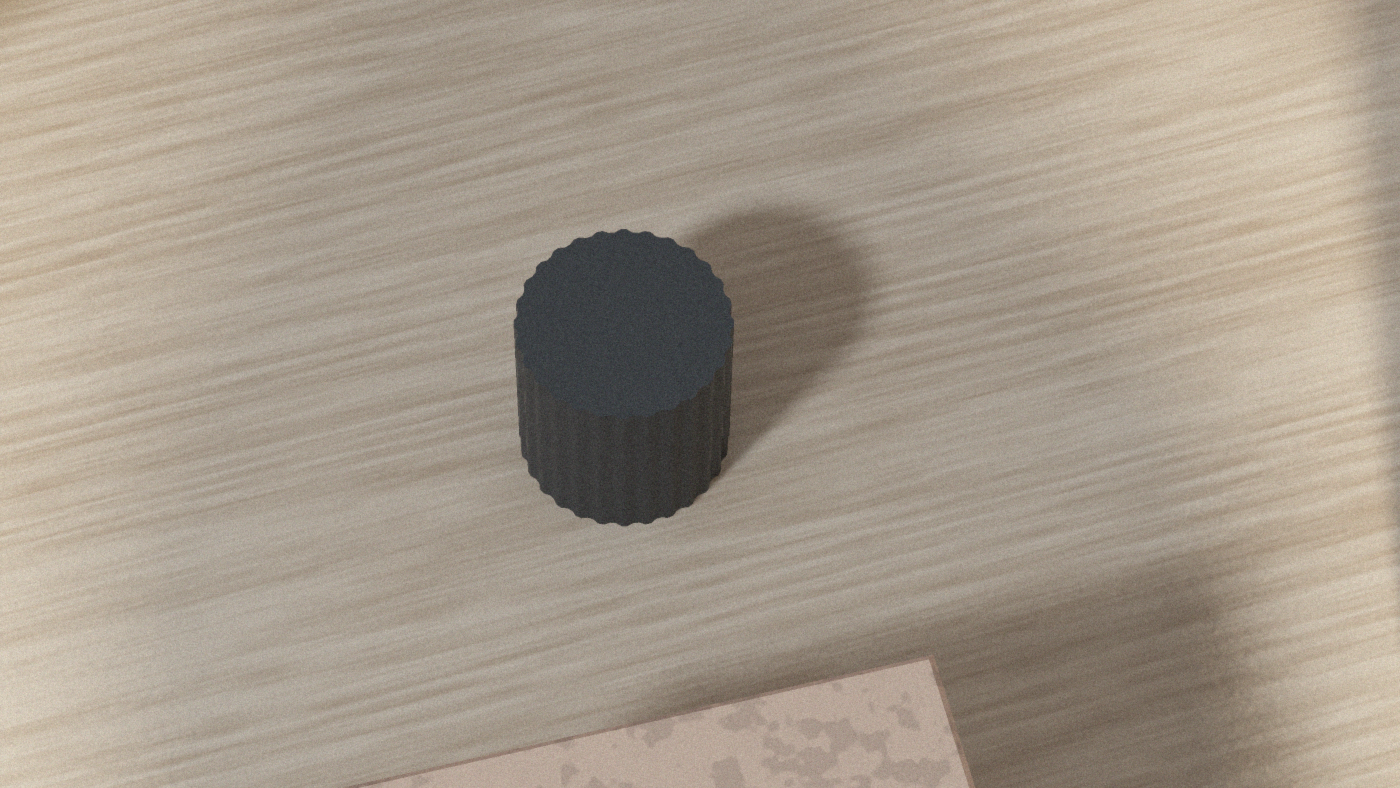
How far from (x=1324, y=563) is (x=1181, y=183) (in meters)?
0.058

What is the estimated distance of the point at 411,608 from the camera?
1.634 ft

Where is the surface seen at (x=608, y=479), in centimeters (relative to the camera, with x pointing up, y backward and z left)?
(-1.1, -49.4, 1.1)

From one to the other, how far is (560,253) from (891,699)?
8.8cm

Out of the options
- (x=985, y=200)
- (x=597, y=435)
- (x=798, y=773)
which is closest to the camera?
(x=798, y=773)

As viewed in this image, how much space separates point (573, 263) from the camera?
49.1 centimetres

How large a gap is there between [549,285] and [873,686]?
0.271 feet

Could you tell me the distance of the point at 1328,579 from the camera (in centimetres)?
50.2

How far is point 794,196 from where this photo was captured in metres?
0.529

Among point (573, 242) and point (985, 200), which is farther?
point (985, 200)

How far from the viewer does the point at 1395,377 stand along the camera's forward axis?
0.516 metres

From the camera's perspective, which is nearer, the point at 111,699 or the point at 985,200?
the point at 111,699

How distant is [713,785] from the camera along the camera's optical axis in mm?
424

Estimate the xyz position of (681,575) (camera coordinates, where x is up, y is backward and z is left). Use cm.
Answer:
(-2.3, -50.1, 0.2)

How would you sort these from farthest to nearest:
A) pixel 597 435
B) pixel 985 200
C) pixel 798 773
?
pixel 985 200, pixel 597 435, pixel 798 773

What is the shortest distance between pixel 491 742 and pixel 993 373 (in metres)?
0.082

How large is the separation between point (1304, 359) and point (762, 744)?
123 millimetres

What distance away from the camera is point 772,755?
426 millimetres

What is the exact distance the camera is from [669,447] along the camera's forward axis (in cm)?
48.9

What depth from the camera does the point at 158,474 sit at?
0.507 m

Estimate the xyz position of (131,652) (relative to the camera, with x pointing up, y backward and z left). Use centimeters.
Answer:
(-3.2, -49.4, 7.0)

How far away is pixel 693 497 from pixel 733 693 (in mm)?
27
